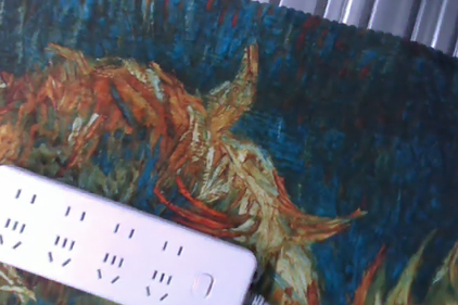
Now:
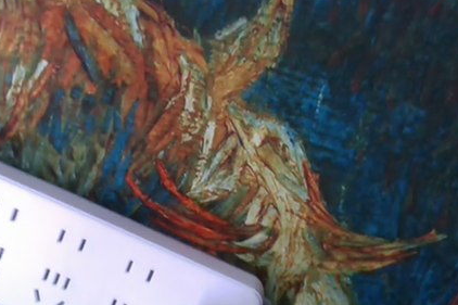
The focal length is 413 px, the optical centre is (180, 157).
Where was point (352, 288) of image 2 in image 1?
[312, 253]
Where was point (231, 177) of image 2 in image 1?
[227, 183]
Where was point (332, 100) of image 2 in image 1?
[287, 129]
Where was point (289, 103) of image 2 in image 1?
[260, 133]
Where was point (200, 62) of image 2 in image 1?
[201, 109]
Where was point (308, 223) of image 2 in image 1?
[279, 211]
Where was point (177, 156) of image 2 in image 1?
[190, 172]
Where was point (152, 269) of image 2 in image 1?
[181, 246]
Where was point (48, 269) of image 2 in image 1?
[107, 253]
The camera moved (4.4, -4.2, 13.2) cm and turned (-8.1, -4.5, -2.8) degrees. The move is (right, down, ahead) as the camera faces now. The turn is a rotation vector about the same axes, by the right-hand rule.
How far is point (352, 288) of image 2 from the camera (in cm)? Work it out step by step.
Same point in image 1: (312, 253)
Lens distortion: small
Without the rotation = (312, 253) rotated by (8.1, 4.5, 2.8) degrees = (342, 202)
Disparity in y = 202 - 288 = -86 px
Pixels from centre = 202 - 157 = 45 px
Depth = (focal length · move down - pixels from centre · move ahead) / disparity = (413 · (-4.2) - 45 · 13.2) / (-86) = (-1734.6 - 594) / (-86) = -2328.6 / (-86) = 27.1 cm
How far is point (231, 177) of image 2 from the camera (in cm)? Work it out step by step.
Same point in image 1: (227, 183)
Lens distortion: small
Without the rotation = (227, 183) rotated by (8.1, 4.5, 2.8) degrees = (260, 128)
Disparity in y = 128 - 177 = -49 px
Pixels from centre = 128 - 157 = -29 px
Depth = (focal length · move down - pixels from centre · move ahead) / disparity = (413 · (-4.2) - (-29) · 13.2) / (-49) = (-1734.6 - (-382.8)) / (-49) = -1351.8 / (-49) = 27.6 cm
